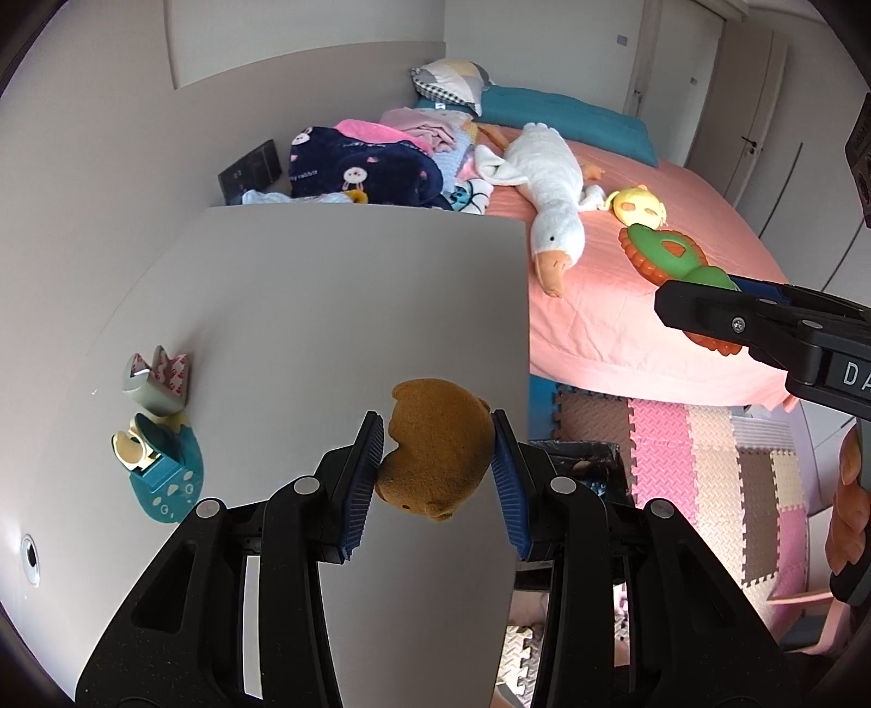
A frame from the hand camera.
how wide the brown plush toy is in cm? about 3 cm
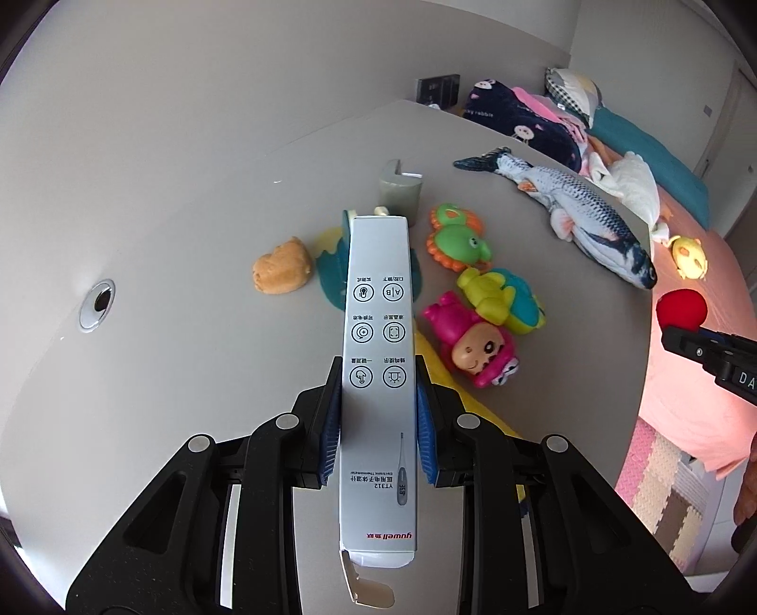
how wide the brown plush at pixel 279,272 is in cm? about 3 cm
